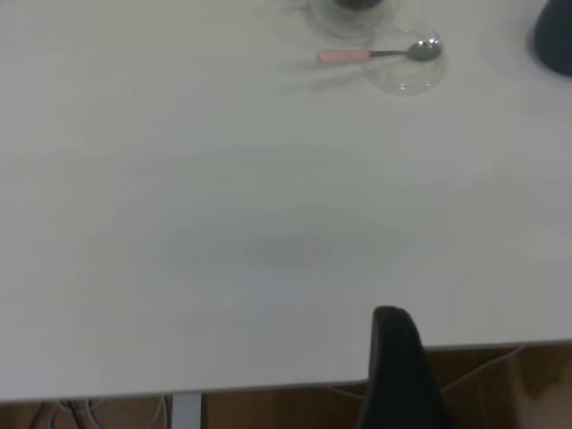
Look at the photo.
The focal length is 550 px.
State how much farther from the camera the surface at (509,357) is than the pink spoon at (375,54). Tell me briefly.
Close to 68.3 cm.
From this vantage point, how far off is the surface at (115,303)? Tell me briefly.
Around 46.9 cm.
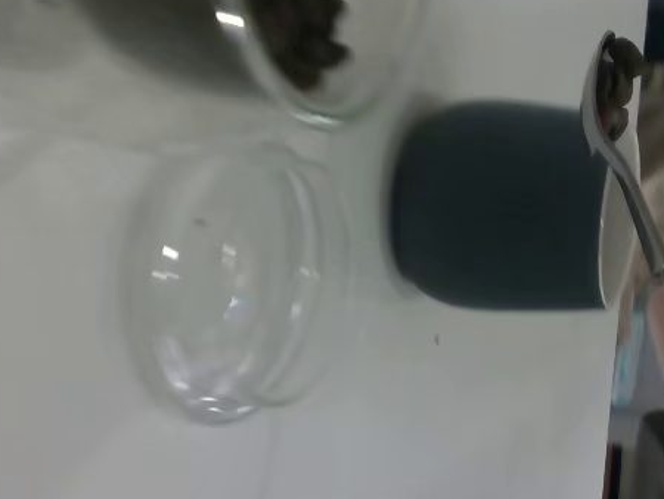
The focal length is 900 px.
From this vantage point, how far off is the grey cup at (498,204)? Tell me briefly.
Around 33.8 cm.
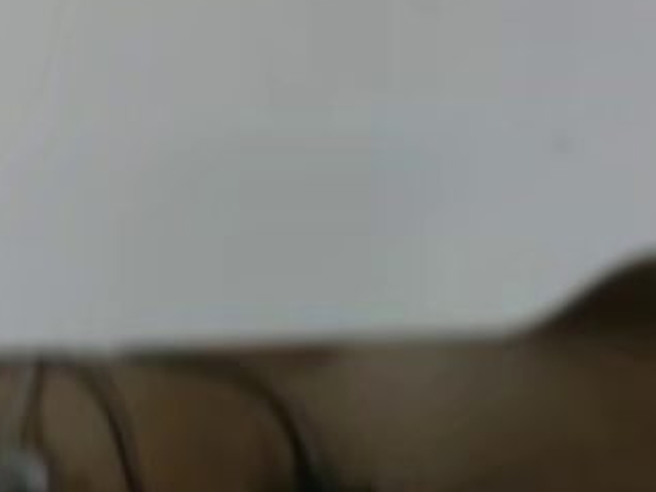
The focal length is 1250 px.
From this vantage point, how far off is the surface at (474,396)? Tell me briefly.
Around 96.4 cm.
